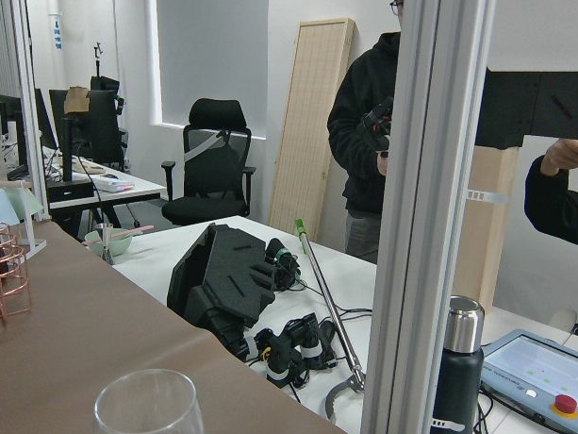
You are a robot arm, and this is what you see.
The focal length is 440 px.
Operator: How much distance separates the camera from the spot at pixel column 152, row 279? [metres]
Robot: Roughly 1.160 m.
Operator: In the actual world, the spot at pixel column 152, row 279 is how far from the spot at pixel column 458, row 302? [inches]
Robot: Roughly 33.0 in.
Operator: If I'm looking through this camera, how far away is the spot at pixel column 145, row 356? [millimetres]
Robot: Roughly 661 mm.
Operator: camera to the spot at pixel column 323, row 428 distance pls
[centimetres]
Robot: Roughly 52.8 cm.
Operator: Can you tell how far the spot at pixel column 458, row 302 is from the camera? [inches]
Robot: Roughly 21.9 in.
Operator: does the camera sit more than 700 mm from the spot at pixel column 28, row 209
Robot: Yes.
